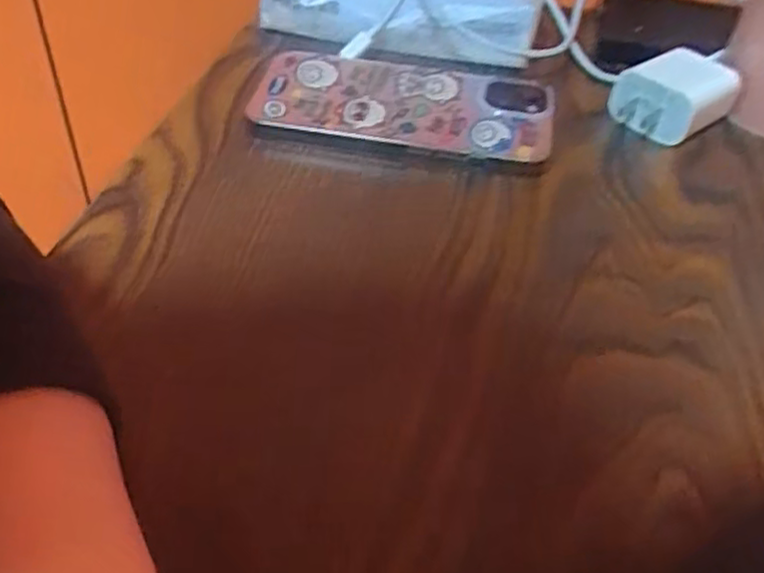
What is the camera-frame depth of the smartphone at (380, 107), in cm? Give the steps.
Edge pixels: (257, 86), (553, 129)
Physical span across the view ≈ 14.1 cm
Apparent span = √((553 − 257)² + (129 − 86)²) = 299 px
Focal length ≈ 720 px
Distance from the camera = focal length × physical span / apparent span = 720 × 14.1 / 299 = 34.0 cm
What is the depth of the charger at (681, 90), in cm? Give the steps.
Edge pixels: (615, 122), (734, 69)
Physical span across the view ≈ 6.1 cm
Apparent span = √((734 − 615)² + (122 − 69)²) = 130 px
Distance from the camera = focal length × physical span / apparent span = 720 × 6.1 / 130 = 33.8 cm
